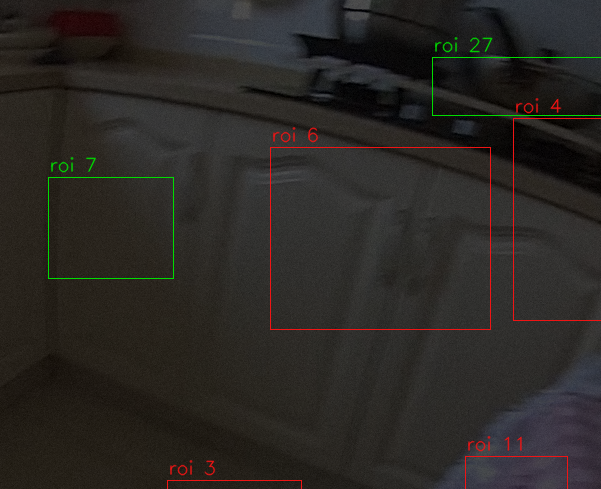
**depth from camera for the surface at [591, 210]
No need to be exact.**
~32 inches.

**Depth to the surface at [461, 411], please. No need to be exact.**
~39 inches.

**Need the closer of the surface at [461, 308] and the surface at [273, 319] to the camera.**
The surface at [461, 308].

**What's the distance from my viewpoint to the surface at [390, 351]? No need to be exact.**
~40 inches.

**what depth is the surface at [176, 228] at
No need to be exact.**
~45 inches.

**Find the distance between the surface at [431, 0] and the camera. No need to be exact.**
~43 inches.

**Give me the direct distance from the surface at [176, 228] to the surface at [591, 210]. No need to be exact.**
~30 inches.

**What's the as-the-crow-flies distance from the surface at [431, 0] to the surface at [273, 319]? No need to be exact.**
~29 inches.

